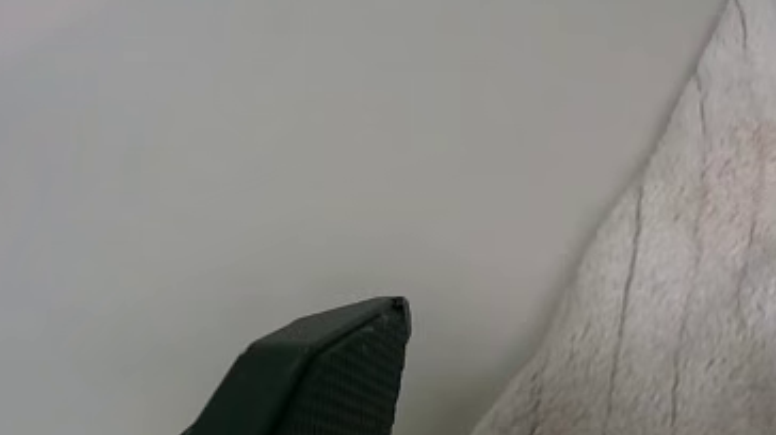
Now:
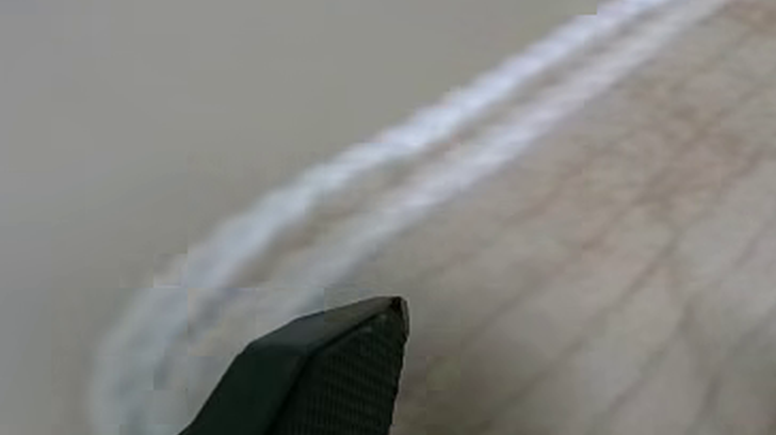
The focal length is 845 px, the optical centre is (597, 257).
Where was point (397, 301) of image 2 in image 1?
on the gripper
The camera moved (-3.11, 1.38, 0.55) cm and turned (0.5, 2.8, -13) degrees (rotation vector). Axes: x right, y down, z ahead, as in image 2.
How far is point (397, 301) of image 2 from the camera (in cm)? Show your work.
Match in image 1: it moves with the camera, so can't triangulate
Estimated depth ≈ 10.3 cm
